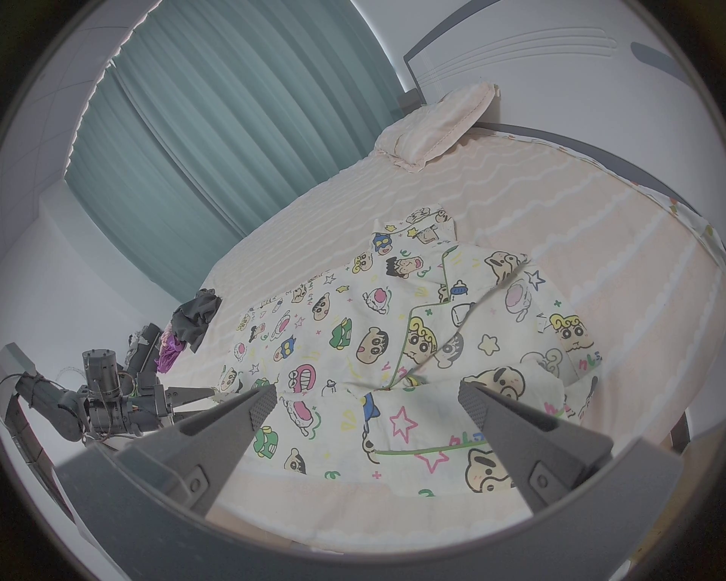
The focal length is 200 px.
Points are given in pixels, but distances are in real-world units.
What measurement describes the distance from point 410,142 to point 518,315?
63.5cm

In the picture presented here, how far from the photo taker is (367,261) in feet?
1.130

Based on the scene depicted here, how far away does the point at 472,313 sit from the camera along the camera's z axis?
198 mm

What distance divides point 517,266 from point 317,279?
0.346m

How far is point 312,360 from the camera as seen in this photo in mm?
276

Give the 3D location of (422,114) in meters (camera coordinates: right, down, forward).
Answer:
(0.259, -0.755, 0.640)

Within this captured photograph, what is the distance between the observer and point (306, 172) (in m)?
1.329

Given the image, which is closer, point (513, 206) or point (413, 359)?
point (413, 359)

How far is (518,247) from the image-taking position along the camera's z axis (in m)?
0.216

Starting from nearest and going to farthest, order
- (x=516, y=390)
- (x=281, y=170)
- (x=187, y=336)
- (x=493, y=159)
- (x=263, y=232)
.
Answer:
(x=516, y=390) < (x=493, y=159) < (x=187, y=336) < (x=263, y=232) < (x=281, y=170)

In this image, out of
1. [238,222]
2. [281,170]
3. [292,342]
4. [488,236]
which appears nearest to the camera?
[488,236]

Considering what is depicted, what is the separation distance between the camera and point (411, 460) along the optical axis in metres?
0.120

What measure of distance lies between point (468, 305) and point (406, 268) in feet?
0.402

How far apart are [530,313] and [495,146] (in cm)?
55.9

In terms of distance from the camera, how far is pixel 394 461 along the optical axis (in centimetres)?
12.9

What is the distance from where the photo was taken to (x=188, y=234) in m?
1.435

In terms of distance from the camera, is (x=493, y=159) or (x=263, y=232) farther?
(x=263, y=232)

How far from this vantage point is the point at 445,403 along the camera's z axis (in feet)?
0.447

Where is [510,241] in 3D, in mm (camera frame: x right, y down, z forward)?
(206, -69, 228)

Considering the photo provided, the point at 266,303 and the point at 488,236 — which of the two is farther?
the point at 266,303

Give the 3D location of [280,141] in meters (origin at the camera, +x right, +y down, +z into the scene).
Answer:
(-0.591, -1.081, 1.133)

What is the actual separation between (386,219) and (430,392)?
36.7cm

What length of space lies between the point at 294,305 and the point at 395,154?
26.40 inches
